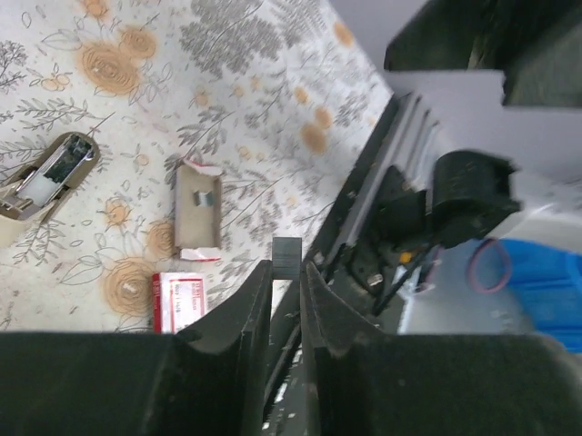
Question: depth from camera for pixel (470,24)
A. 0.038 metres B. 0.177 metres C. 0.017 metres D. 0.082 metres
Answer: B

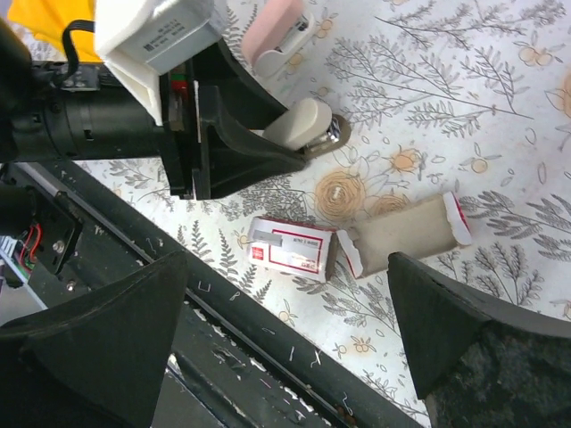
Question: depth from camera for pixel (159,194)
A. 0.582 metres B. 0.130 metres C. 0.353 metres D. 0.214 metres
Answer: C

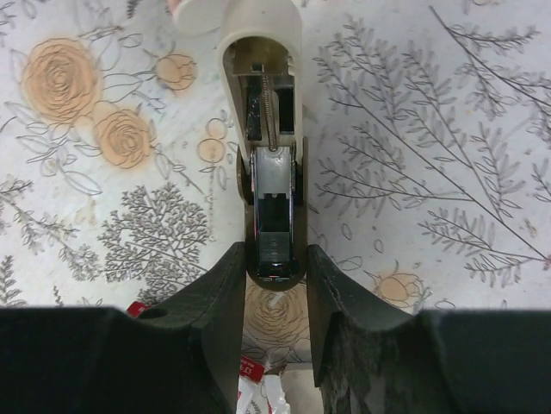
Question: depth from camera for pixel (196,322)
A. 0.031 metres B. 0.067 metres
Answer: B

